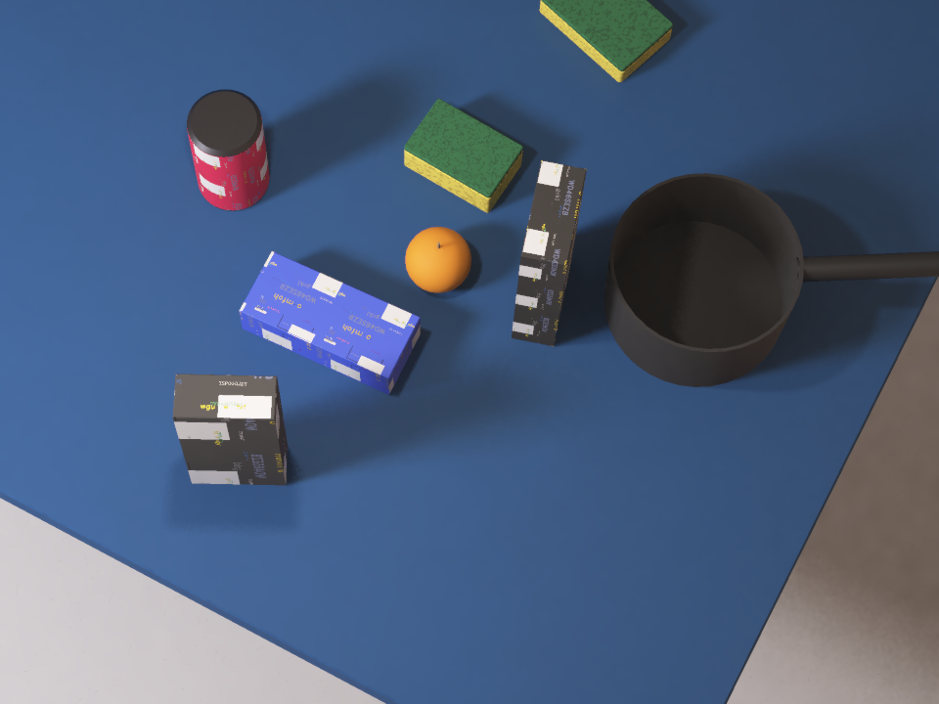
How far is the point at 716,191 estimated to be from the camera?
2052 mm

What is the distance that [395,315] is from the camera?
2027 millimetres

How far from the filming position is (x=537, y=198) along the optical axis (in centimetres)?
191.3

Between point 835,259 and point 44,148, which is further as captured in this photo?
point 44,148

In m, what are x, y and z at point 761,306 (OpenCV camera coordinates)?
(0.266, -0.041, 2.083)

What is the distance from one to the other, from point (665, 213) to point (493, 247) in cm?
16.0

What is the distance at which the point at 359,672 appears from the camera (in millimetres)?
1957

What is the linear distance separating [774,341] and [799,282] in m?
0.071

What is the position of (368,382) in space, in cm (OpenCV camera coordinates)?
(-9.0, 2.7, 204.2)

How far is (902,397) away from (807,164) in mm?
690

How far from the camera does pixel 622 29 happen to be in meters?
2.153

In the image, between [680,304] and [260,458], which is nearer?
[260,458]

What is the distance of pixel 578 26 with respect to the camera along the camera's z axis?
215.3cm

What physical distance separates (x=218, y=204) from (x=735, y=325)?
484 millimetres

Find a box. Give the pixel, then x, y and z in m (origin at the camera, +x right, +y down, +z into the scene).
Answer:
(330,323), at (-0.123, -0.026, 2.023)

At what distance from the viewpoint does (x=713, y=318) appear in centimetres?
207.8

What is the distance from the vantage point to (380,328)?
2.023 metres
